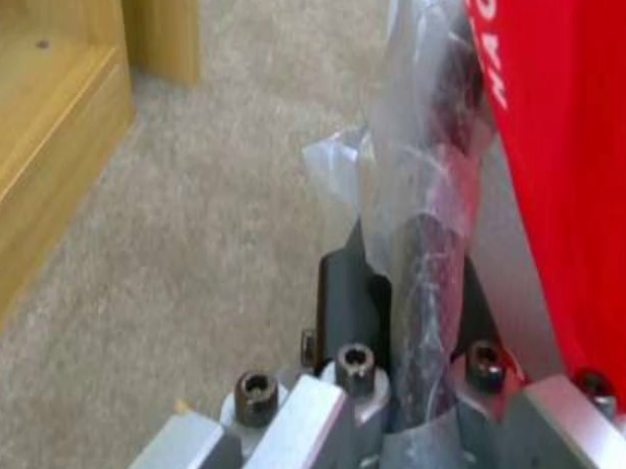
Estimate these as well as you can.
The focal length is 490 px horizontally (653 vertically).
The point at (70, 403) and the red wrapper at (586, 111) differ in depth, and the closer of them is the red wrapper at (586, 111).
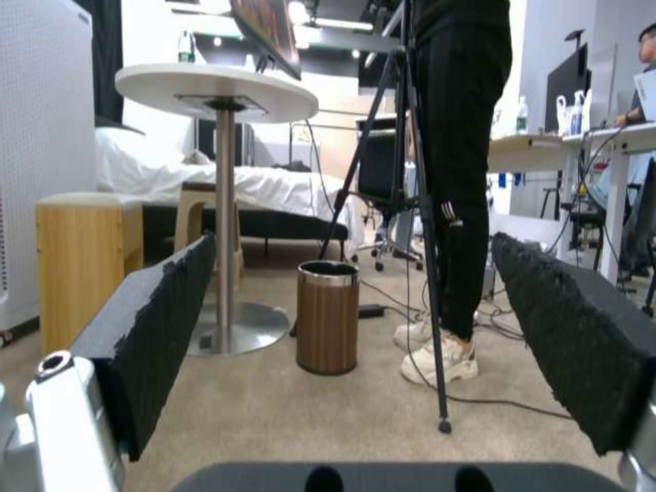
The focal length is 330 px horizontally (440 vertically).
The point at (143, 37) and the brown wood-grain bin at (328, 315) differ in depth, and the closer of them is the brown wood-grain bin at (328, 315).
